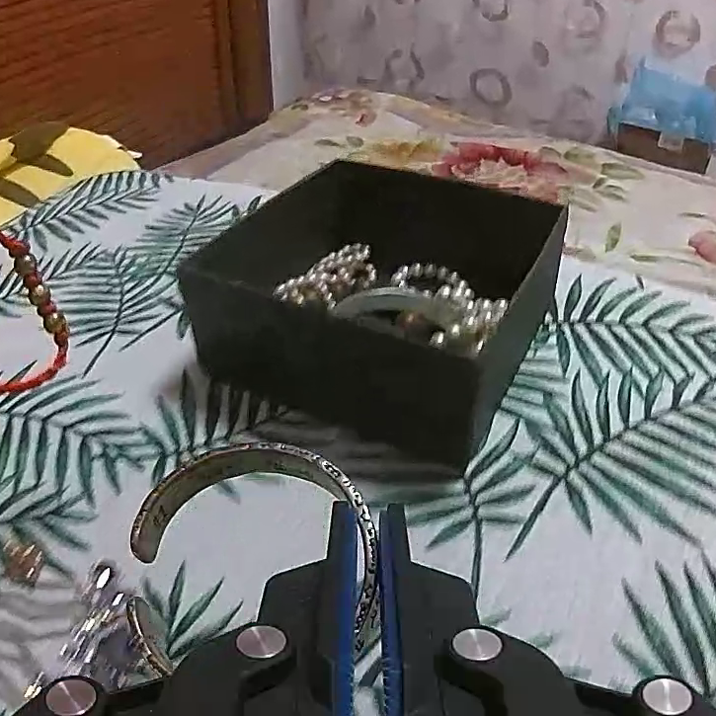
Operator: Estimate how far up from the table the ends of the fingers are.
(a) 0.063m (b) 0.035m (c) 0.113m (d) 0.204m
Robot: a
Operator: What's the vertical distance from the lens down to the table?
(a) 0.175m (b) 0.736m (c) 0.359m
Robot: a
